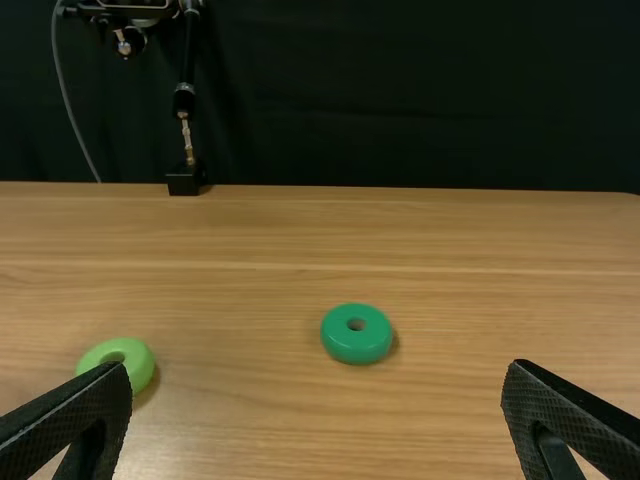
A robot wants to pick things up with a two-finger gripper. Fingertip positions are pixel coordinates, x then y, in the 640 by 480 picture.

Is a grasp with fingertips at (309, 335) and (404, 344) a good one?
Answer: Yes

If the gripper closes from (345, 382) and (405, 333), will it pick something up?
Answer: No

